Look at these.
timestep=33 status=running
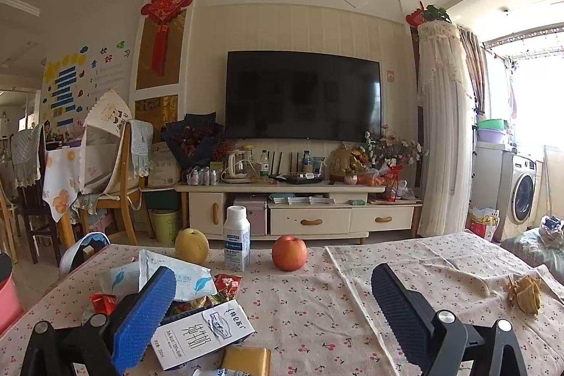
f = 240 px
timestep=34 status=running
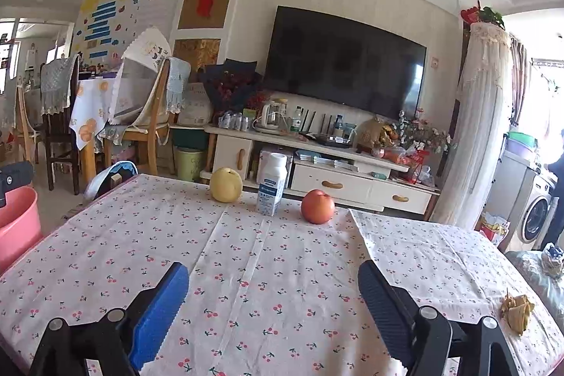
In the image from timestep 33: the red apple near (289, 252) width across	77 mm
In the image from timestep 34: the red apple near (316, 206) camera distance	525 mm
